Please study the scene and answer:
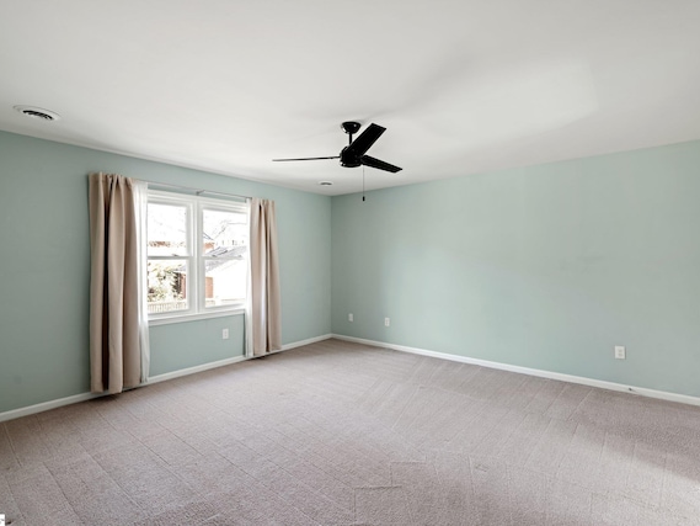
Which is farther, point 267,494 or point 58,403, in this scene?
point 58,403

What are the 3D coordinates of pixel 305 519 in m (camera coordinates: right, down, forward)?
(-0.23, 1.36, 1.88)

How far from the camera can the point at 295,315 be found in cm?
556

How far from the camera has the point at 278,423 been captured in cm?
299

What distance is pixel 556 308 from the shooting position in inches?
153

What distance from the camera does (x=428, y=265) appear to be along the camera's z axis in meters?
4.94

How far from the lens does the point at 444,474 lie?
2.22m

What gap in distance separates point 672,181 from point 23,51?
4.97 m

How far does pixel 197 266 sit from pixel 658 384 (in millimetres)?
5134

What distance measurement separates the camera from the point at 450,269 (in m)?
4.72

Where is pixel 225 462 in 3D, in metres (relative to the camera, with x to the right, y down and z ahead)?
(-0.85, 1.37, 2.44)

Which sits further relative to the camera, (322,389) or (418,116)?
(322,389)

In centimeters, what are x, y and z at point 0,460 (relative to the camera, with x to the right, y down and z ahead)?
(-240, 136, 251)

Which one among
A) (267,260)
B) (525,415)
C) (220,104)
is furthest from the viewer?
(267,260)

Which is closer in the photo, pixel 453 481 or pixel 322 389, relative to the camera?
pixel 453 481

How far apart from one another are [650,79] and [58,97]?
3.83m

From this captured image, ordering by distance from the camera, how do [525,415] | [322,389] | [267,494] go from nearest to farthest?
[267,494]
[525,415]
[322,389]

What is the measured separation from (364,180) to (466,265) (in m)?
1.80

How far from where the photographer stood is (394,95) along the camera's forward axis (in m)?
2.32

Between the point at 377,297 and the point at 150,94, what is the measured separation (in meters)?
3.97

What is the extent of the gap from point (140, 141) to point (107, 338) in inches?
77.2

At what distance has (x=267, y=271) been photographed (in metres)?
5.01

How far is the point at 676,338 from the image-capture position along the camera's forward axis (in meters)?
3.21
